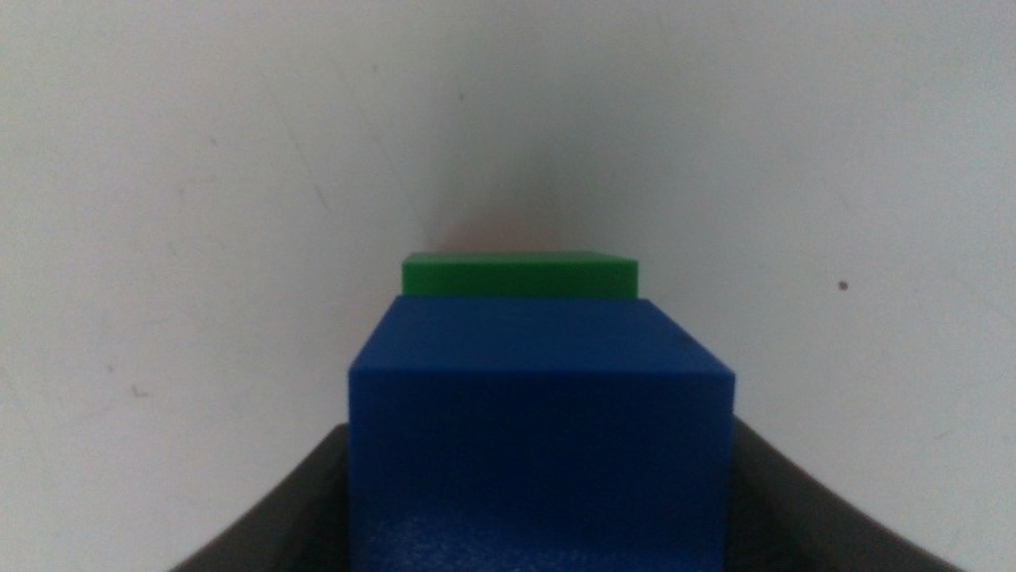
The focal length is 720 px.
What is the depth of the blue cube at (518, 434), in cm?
10.6
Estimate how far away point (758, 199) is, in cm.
24.7
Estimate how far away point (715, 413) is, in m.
0.110
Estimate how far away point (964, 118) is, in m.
0.248
